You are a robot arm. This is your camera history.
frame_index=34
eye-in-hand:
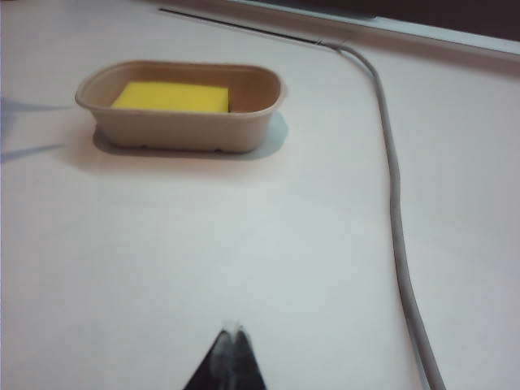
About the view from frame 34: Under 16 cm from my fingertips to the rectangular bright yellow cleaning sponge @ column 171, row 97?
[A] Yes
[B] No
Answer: B
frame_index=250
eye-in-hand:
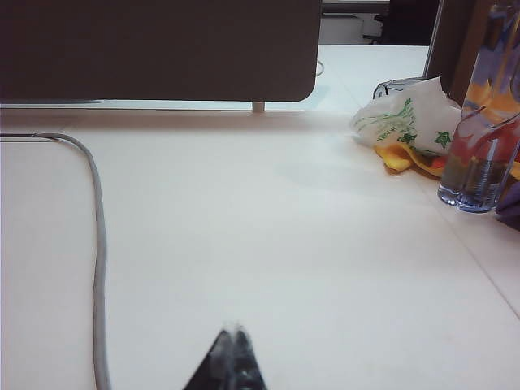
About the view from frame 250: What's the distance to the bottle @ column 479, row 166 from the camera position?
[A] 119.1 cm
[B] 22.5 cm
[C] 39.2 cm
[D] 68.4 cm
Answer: C
